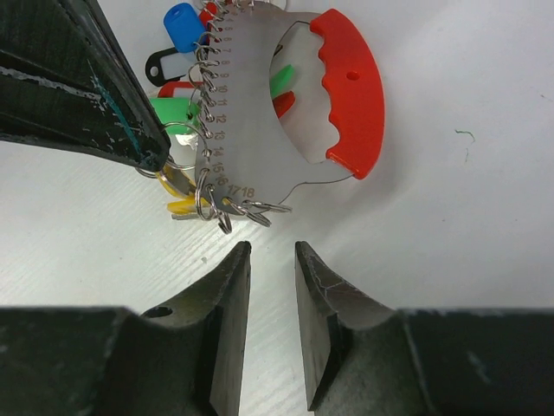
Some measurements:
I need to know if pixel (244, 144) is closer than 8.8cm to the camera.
no
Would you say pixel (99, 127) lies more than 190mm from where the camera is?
no
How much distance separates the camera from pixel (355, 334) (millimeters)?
44mm
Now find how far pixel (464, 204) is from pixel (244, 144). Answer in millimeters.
116mm
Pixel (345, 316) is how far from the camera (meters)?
0.071m
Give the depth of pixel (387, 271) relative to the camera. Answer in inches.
6.9in
